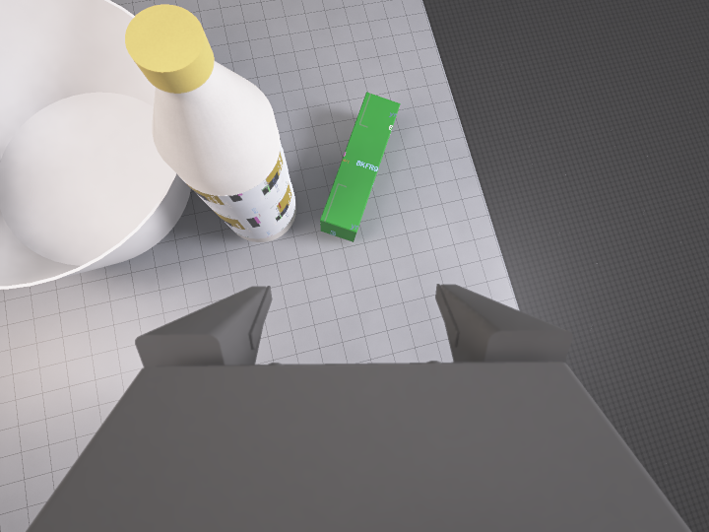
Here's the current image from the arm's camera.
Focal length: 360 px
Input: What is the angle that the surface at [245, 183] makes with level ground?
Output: Around 90 deg.
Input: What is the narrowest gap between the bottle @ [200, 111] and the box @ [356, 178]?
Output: Around 27 mm.
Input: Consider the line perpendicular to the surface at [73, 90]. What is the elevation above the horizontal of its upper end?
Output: Around 20 deg.
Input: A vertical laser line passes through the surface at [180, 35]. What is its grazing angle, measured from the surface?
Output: Around 90 deg.
